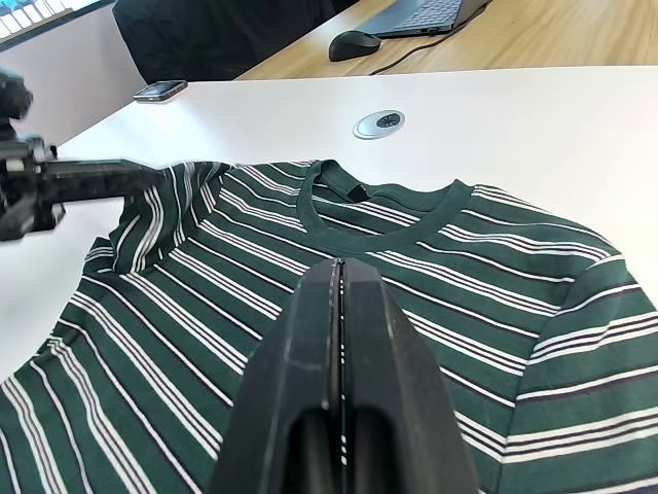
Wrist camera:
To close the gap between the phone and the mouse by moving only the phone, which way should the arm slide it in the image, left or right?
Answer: right
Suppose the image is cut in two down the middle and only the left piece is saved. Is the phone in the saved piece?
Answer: yes
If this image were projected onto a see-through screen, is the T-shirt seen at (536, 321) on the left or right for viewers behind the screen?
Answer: left
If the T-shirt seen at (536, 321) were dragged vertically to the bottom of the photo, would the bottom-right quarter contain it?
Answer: yes
